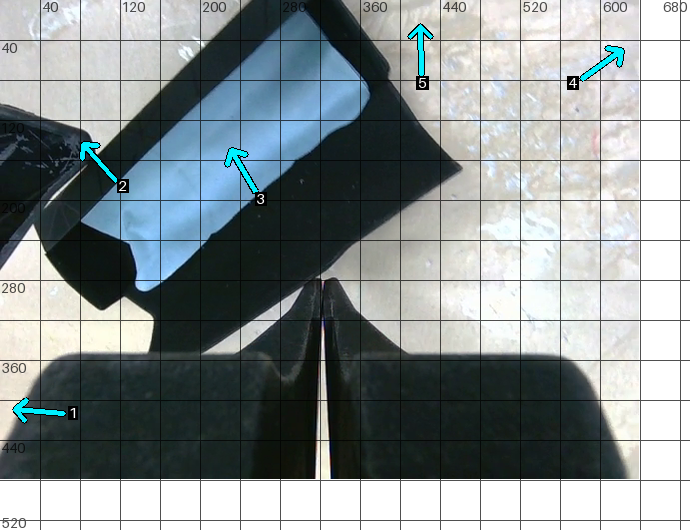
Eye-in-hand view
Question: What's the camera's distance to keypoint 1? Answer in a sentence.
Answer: Keypoint 1 has a depth from the camera of 240 millimeters.

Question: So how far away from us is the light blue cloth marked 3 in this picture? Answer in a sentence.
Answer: Along the camera's viewing axis, the light blue cloth marked 3 is 167 millimeters out.

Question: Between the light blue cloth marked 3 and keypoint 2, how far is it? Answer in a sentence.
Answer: The segment joining keypoint 2 and the light blue cloth marked 3 has a length of 59 millimeters.

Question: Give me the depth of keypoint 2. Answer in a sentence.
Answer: The depth of keypoint 2 is 159 millimeters.

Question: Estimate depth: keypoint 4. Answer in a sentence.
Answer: Seen from the camera, keypoint 4 lies at a depth of 149 millimeters.

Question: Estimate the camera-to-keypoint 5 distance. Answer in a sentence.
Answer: Keypoint 5 has a depth from the camera of 157 millimeters.

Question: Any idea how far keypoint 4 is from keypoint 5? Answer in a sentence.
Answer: A string stretched from keypoint 4 to keypoint 5 would measure 77 millimeters.

